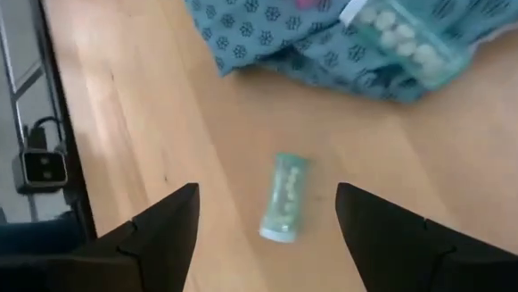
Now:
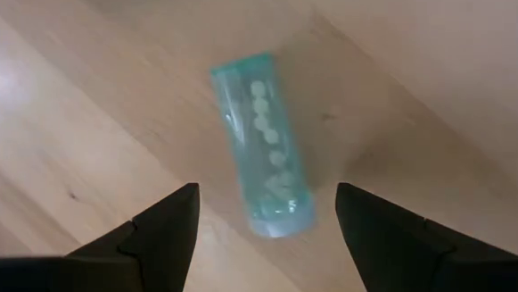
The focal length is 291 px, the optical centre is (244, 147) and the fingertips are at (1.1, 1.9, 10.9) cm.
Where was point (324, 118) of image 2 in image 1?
[318, 198]
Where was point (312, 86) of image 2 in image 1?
[319, 182]
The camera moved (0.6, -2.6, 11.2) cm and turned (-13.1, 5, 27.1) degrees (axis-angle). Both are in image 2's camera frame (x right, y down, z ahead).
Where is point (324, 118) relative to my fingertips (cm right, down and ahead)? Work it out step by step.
In image 1: (318, 198)
Lens distortion: small
Without the rotation = (318, 198) rotated by (13.1, -5, -27.1) degrees = (292, 100)
Disparity in x = 292 − 324 = -32 px
Pixels from centre = 292 − 244 = 48 px
Depth = (focal length × move right − pixels from centre × move ahead) ÷ disparity = (291 × 0.6 − 48 × 11.2) ÷ (-32) = (174.6 − 537.6) ÷ (-32) = -363 ÷ (-32) = 11.3 cm
Right of the camera = (x − centre x) × depth ÷ focal length = (324 − 244) × 11.3 ÷ 291 = 3.1 cm
Down from the camera = (y − centre y) × depth ÷ focal length = (118 − 147) × 11.3 ÷ 291 = -1.1 cm
From the fingertips = (right, down, depth) − fingertips = (3.1, -1.1, 11.3) − (1.1, 1.9, 10.9) = (2.0, -3.0, 0.4) cm
Between the fingers? no
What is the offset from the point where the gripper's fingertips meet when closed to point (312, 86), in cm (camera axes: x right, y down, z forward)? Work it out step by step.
In image 1: (319, 182)
Lens distortion: small
Without the rotation = (319, 182) rotated by (13.1, -5, -27.1) degrees = (286, 86)
Disparity in x = 286 − 312 = -26 px
Pixels from centre = 286 − 244 = 42 px
Depth = (focal length × move right − pixels from centre × move ahead) ÷ disparity = (291 × 0.6 − 42 × 11.2) ÷ (-26) = (174.6 − 470.4) ÷ (-26) = -295.8 ÷ (-26) = 11.4 cm
Right of the camera = (x − centre x) × depth ÷ focal length = (312 − 244) × 11.4 ÷ 291 = 2.7 cm
Down from the camera = (y − centre y) × depth ÷ focal length = (86 − 147) × 11.4 ÷ 291 = -2.4 cm
From the fingertips = (right, down, depth) − fingertips = (2.7, -2.4, 11.4) − (1.1, 1.9, 10.9) = (1.6, -4.3, 0.5) cm
Between the fingers? no
